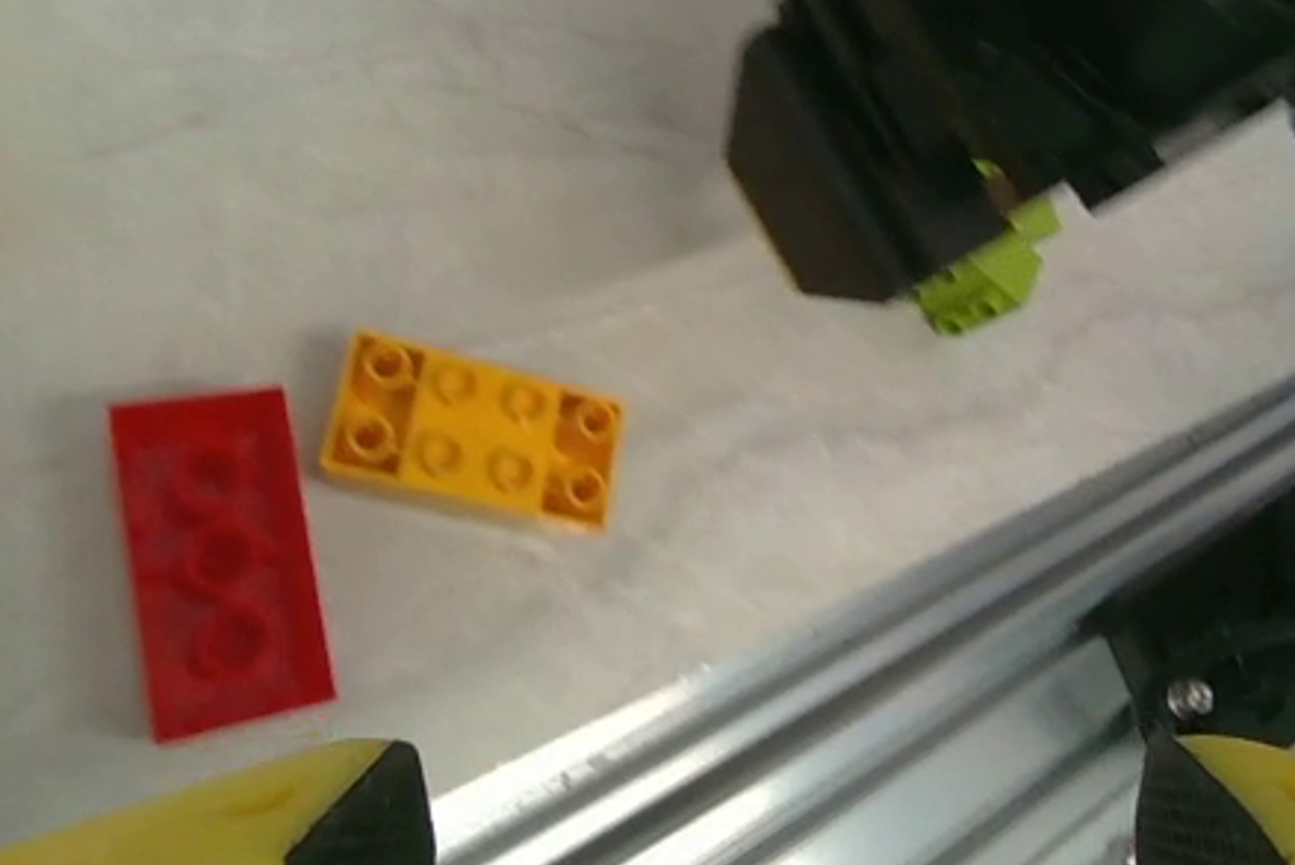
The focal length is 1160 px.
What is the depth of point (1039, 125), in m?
0.202
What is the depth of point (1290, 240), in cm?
46.0
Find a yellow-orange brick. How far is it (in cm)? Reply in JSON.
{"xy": [473, 426], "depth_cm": 25.3}
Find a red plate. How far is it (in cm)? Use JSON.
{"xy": [219, 565], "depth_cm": 22.0}
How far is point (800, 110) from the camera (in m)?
0.226
